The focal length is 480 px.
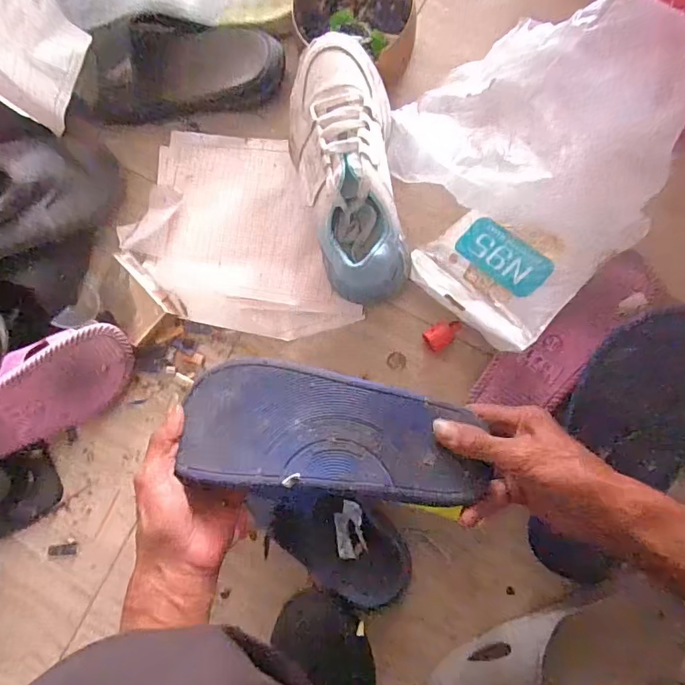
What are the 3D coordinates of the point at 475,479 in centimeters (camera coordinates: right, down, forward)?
(10.2, 10.4, 36.7)

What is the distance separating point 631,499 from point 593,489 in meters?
0.02

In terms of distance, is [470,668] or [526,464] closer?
[526,464]

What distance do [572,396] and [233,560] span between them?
0.38 m

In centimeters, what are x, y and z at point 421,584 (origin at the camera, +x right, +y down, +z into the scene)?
(7.9, 24.5, 48.8)

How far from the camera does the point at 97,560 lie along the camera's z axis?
53.1cm

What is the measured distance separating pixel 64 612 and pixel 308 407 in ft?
1.31

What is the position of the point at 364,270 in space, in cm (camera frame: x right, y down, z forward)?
(2.0, -6.5, 43.9)

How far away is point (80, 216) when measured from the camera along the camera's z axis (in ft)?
1.75

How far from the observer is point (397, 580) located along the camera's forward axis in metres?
0.49

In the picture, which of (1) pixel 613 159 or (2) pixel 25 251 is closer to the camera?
(1) pixel 613 159

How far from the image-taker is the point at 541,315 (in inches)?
17.58

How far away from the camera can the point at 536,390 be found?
0.46 metres

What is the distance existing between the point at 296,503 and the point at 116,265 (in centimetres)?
32.0

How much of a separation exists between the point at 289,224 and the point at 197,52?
0.707 feet

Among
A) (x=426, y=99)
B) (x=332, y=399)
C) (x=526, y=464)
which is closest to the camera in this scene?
(x=526, y=464)

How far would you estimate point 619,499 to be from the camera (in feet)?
1.02

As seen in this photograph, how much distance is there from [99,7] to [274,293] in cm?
37.8

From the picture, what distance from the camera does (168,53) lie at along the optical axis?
21.10 inches

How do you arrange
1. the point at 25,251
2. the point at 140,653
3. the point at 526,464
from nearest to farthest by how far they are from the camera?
1. the point at 140,653
2. the point at 526,464
3. the point at 25,251

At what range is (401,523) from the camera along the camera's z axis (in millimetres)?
487

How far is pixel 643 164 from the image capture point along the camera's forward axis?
42.3 cm

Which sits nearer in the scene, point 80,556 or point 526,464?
point 526,464
